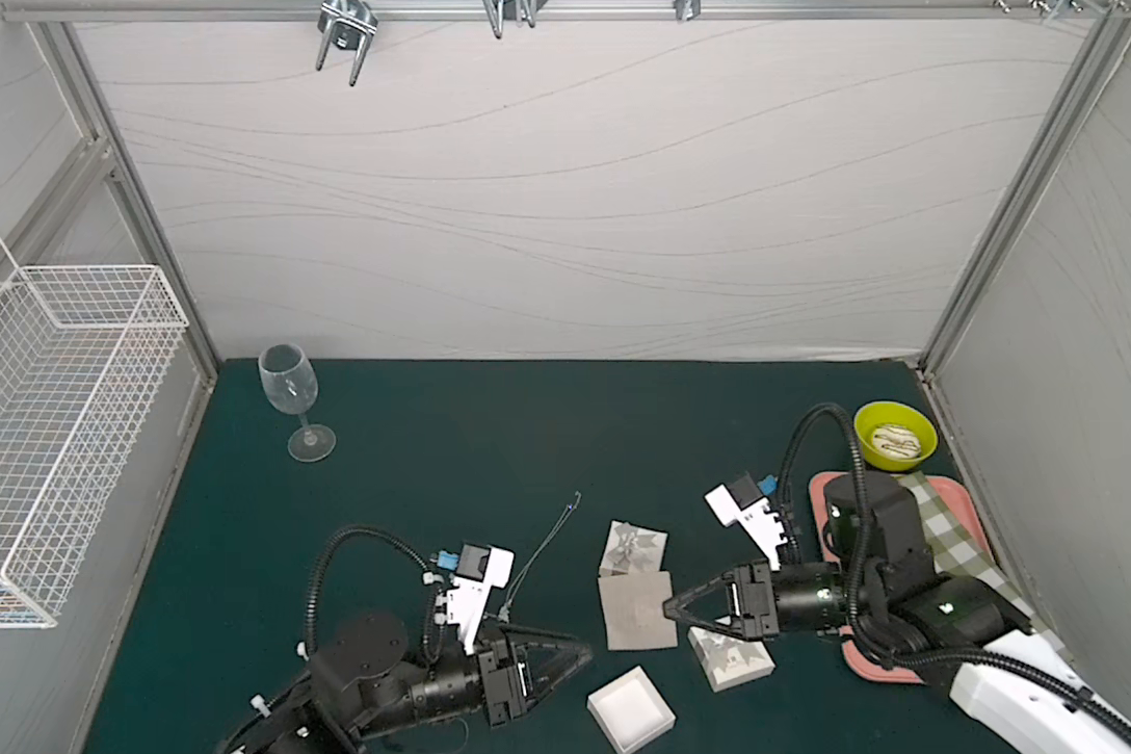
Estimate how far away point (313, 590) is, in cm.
56.1
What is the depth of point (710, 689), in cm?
89.9
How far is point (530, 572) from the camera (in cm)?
100.0
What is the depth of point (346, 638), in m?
0.57
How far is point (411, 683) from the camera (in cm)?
59.2
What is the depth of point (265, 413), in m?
1.04
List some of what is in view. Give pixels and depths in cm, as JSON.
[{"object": "silver chain necklace", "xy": [532, 560], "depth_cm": 101.2}, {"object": "clear wine glass", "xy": [287, 372], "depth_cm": 98.8}, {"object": "green bowl", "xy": [891, 436], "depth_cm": 110.8}]
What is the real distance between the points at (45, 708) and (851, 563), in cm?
86.8
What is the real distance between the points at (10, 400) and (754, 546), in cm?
73.4
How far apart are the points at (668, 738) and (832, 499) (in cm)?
39.7
